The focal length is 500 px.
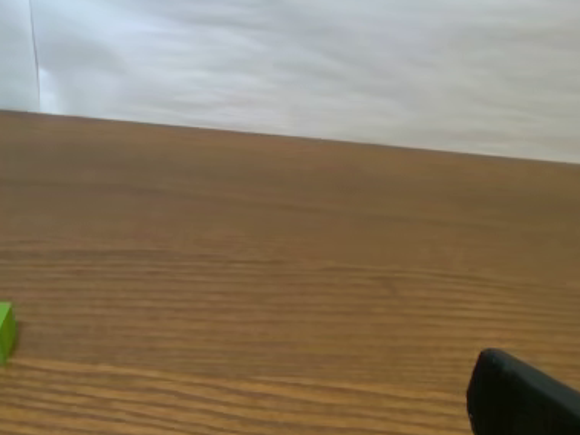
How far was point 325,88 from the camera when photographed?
0.622 m

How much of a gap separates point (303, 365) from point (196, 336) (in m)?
0.074

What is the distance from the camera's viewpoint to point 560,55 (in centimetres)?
63.3

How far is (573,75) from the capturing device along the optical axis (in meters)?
0.648

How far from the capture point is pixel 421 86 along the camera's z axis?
0.635 m

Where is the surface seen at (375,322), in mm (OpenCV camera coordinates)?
(61, 77, 379)

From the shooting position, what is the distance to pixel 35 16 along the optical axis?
53.6cm

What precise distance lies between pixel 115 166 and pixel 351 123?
302 millimetres

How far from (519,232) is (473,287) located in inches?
5.03

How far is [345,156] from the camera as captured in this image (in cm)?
62.3

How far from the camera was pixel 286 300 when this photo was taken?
0.382 m

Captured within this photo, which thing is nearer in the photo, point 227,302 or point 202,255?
point 227,302

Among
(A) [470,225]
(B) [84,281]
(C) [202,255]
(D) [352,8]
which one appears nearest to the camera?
(B) [84,281]

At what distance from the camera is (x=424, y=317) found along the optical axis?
1.293 feet

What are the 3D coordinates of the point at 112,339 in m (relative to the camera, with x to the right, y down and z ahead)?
(-0.118, 0.081, 0.319)

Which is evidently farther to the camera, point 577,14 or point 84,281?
point 577,14

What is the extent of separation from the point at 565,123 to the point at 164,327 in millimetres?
588
